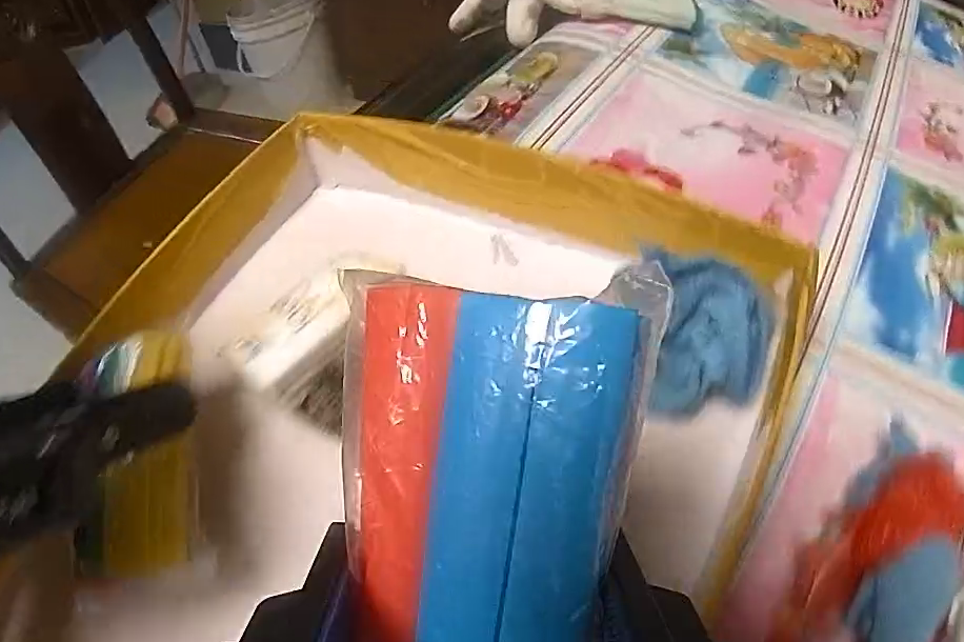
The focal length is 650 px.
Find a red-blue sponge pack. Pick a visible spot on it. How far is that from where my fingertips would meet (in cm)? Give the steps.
Where the fingertips would meet: at (480, 552), depth ≈ 12.9 cm
Red-blue sponge pack: at (495, 414), depth ≈ 9.3 cm
Forward = object depth - fingertip depth = 9.3 - 12.9 = -3.6 cm
Right of the fingertips ≈ 0.2 cm
Down from the fingertips ≈ -3.1 cm
Straight-line distance = √(forward² + right² + down²) = √((-3.6)² + 0.2² + (-3.1)²) = 4.8 cm
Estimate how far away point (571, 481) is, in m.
0.092
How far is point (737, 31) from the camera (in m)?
0.342
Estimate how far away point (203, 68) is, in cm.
188.5
